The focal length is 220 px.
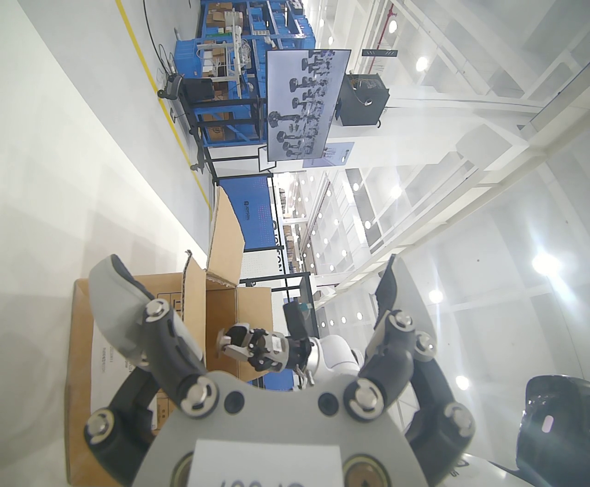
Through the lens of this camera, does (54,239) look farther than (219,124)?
No

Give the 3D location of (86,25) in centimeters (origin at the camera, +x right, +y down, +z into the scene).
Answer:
(-109.1, -123.9, 105.7)

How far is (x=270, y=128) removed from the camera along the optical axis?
2637 millimetres

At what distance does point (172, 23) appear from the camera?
2376 mm

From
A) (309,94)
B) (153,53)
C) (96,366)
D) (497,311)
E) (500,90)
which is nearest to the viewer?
(96,366)

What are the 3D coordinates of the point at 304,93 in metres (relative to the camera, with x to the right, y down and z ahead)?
(0.245, -1.676, 2.360)

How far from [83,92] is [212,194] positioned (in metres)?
2.683

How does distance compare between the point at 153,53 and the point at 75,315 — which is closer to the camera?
the point at 75,315

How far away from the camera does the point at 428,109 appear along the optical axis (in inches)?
127.20

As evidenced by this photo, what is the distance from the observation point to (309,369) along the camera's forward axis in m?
0.425

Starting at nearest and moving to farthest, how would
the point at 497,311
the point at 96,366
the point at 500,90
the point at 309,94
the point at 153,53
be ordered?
the point at 96,366 < the point at 153,53 < the point at 309,94 < the point at 500,90 < the point at 497,311

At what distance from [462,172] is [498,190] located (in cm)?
86.3

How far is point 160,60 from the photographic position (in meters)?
2.027

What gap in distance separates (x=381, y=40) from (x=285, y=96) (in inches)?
105.56

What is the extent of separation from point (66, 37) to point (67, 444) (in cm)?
167.0

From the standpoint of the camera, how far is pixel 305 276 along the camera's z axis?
4.180ft

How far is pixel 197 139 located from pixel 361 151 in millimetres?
2468

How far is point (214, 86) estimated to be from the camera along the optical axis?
8.876ft

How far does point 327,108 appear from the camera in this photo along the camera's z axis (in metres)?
2.557

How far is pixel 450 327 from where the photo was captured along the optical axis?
4207mm

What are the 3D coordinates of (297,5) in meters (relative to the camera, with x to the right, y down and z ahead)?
(0.267, -4.042, 3.420)

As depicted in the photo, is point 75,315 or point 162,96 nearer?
point 75,315

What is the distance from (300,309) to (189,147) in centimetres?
290.9
